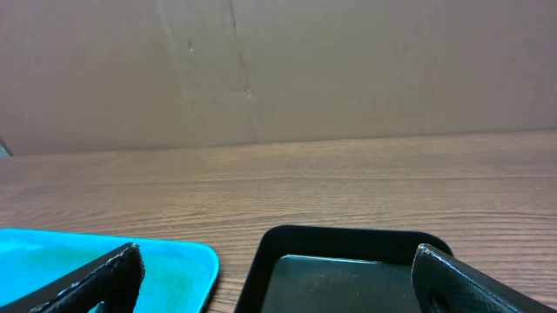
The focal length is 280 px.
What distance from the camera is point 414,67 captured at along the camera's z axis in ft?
1.749

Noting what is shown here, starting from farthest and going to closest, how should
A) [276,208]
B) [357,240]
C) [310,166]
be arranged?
[310,166], [276,208], [357,240]

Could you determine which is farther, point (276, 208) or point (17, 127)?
point (17, 127)

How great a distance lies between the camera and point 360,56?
540mm

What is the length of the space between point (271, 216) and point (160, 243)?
0.501ft

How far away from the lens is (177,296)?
301mm

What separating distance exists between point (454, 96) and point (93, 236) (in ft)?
2.180

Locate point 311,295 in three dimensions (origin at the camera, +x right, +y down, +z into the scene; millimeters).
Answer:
(36, 141, 284)

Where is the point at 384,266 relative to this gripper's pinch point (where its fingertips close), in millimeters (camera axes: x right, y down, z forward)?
(118, 86, 210)

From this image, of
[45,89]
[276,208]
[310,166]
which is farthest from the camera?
[45,89]

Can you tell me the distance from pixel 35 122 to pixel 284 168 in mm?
693

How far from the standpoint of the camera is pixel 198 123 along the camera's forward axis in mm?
663

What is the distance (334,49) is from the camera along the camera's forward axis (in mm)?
541

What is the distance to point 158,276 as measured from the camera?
0.330 m

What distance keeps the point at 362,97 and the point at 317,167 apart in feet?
0.582

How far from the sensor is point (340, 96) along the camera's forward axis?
581mm

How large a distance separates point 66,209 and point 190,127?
0.292 meters

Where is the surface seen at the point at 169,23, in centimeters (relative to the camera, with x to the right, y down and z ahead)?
(-21.4, -26.6, 56.4)

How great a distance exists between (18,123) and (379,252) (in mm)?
942

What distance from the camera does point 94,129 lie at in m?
0.721

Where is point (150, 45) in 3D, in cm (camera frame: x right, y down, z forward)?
(-26.5, -23.2, 59.2)

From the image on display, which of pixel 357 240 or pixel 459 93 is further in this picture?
pixel 459 93

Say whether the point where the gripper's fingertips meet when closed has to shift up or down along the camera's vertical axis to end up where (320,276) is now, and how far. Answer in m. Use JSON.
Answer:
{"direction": "down", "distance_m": 0.095}

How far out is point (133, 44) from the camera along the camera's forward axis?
0.596 metres

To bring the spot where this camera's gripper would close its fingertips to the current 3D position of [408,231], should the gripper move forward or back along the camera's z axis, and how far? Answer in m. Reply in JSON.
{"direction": "forward", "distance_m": 0.197}

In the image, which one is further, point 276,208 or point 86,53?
point 86,53

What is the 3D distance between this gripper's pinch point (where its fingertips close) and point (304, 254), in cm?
25.1
